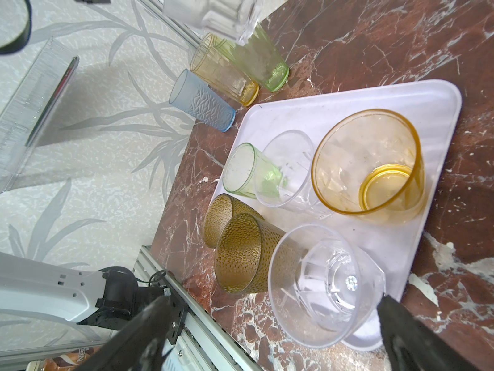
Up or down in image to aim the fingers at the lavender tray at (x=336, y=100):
Up.
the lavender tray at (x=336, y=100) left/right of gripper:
Right.
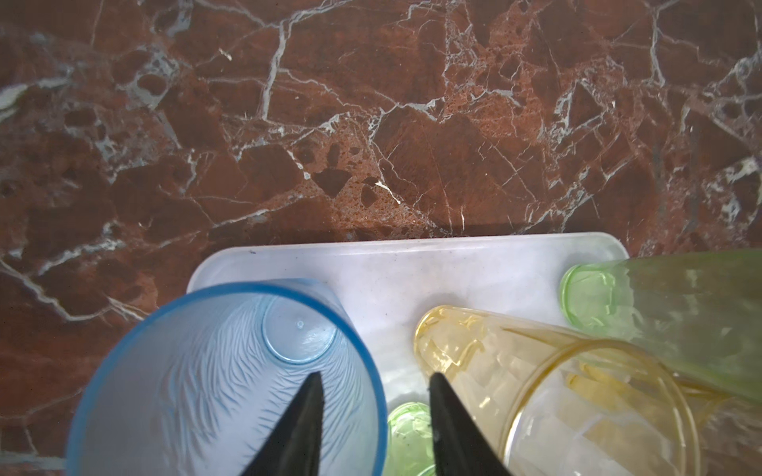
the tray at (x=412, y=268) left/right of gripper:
Right.
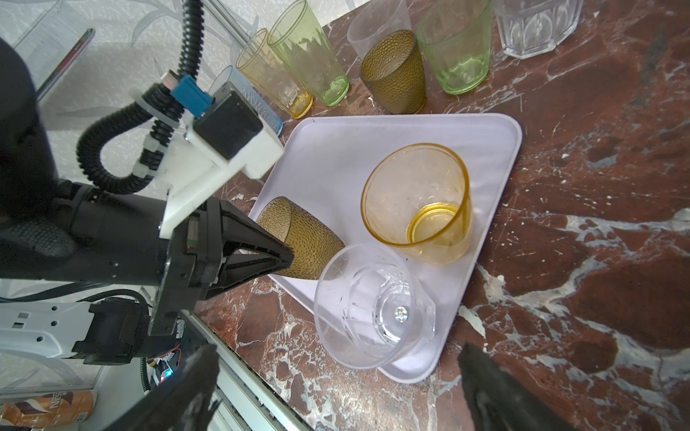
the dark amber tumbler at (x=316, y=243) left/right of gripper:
Left.
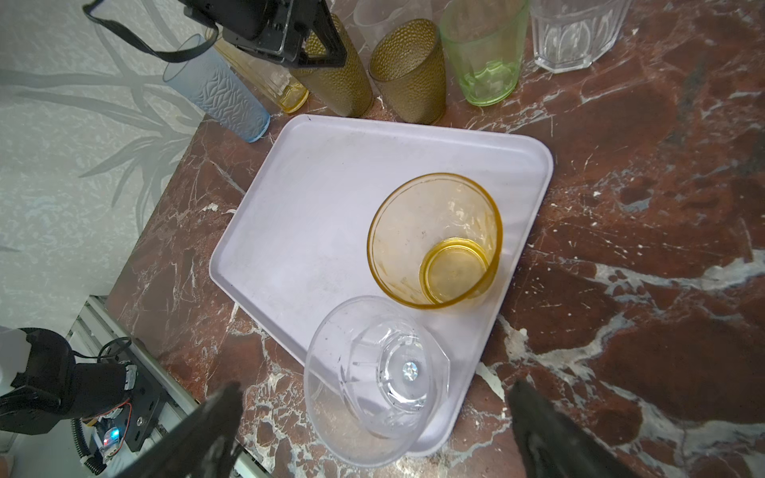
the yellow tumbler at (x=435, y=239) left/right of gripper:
Right.
